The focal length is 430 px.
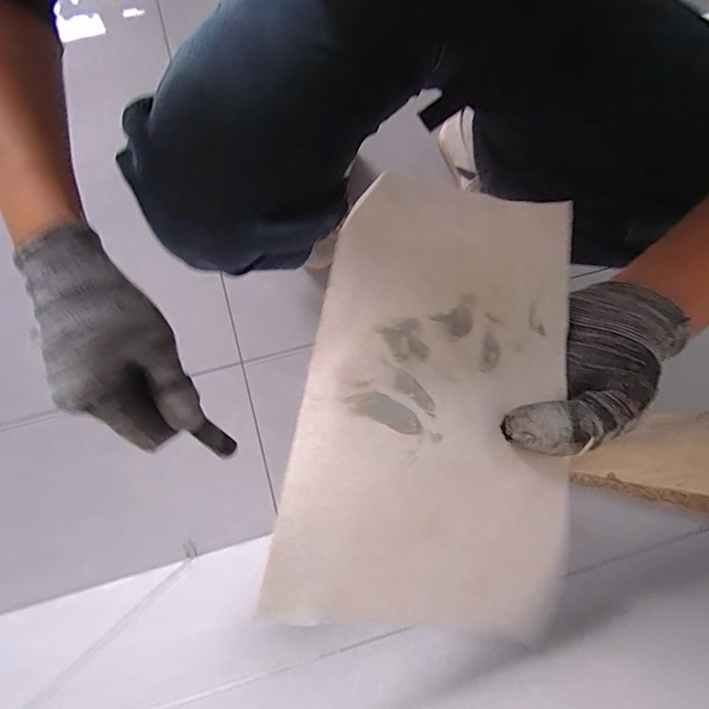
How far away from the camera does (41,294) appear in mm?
242

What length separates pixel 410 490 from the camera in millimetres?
179

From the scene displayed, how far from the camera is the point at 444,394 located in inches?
7.94

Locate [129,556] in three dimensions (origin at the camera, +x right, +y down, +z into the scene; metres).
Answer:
(-0.327, 0.292, 0.624)

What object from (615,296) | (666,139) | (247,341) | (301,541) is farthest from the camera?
(247,341)

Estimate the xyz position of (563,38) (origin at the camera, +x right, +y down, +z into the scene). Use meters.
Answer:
(0.214, -0.323, 0.441)

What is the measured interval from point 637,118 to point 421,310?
39.1 centimetres

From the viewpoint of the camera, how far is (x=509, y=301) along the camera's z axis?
231 millimetres

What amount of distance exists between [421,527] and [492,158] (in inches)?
22.83

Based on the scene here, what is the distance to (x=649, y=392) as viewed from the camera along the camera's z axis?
18.8cm

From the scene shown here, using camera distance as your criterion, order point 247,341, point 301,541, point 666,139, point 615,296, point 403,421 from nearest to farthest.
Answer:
point 301,541 → point 403,421 → point 615,296 → point 666,139 → point 247,341

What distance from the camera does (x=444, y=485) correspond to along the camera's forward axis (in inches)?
7.27

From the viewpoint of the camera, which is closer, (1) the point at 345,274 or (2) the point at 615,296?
(1) the point at 345,274

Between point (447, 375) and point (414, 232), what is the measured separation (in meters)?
0.082

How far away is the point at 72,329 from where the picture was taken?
0.234m

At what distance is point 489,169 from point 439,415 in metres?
0.538

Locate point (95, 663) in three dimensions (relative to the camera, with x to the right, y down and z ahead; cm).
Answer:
(-21.2, 25.2, 35.1)

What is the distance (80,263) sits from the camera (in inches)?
9.36

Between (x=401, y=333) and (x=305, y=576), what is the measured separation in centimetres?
11.2

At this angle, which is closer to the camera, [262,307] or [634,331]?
[634,331]

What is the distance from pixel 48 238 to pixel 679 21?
529mm

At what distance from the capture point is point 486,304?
0.228 metres

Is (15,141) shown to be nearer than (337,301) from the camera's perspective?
No
